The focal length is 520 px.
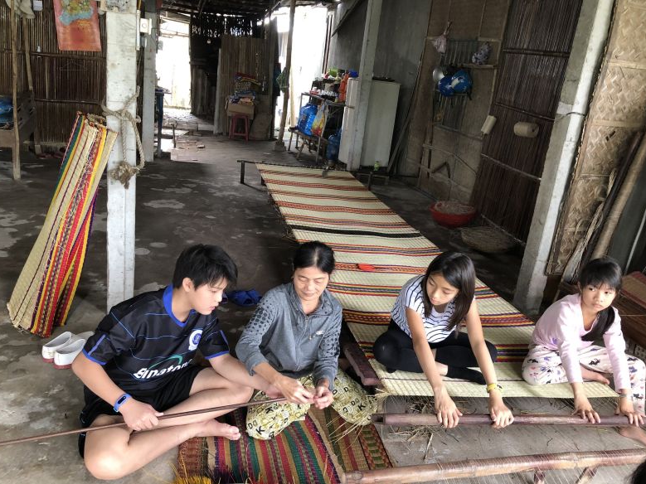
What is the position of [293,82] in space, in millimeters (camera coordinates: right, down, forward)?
(-832, -4565, 15089)

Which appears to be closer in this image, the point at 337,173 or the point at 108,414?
the point at 108,414

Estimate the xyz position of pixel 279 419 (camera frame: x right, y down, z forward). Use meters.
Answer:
(-0.18, 0.73, 2.14)

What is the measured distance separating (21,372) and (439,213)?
13.8 ft

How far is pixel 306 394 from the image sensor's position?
1.90 meters

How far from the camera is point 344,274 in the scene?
133 inches

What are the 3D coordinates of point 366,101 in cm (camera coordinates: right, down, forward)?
(59, -192, 723)

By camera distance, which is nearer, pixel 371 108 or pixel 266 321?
pixel 266 321

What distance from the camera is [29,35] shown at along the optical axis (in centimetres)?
669

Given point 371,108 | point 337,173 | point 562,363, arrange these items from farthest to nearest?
point 371,108 → point 337,173 → point 562,363

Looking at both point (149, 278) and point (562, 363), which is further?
point (149, 278)

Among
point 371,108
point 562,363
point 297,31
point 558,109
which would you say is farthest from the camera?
point 297,31

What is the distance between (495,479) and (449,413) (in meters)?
0.38

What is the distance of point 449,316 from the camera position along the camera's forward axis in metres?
2.36

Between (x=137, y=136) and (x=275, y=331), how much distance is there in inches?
51.5

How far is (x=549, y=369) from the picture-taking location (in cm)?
241

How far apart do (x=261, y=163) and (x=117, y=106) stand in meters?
3.59

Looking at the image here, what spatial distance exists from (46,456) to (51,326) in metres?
1.00

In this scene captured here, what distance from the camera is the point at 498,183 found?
215 inches

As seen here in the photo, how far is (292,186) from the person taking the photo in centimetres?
537

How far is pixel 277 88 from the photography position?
11134mm

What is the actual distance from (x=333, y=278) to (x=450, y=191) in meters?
3.76

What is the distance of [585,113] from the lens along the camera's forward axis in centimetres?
341
